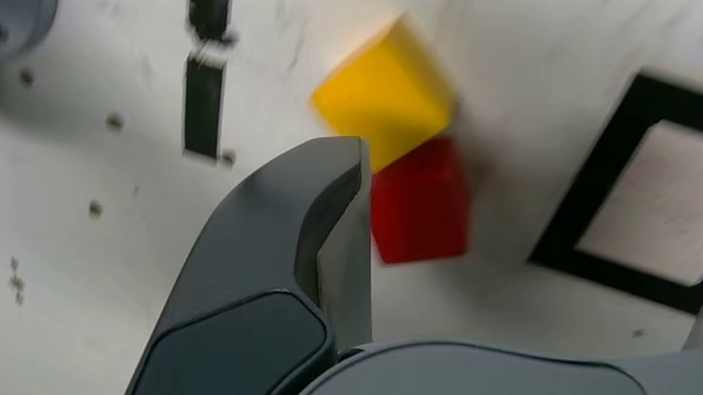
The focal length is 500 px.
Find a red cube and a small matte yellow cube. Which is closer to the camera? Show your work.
Red cube: at (420, 223), depth ≈ 20.2 cm
Small matte yellow cube: at (388, 96), depth ≈ 18.2 cm
Comparison: 18.2 < 20.2
Closer: small matte yellow cube
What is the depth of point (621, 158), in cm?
21.7
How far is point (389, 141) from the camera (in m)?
0.190
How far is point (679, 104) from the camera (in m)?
0.201
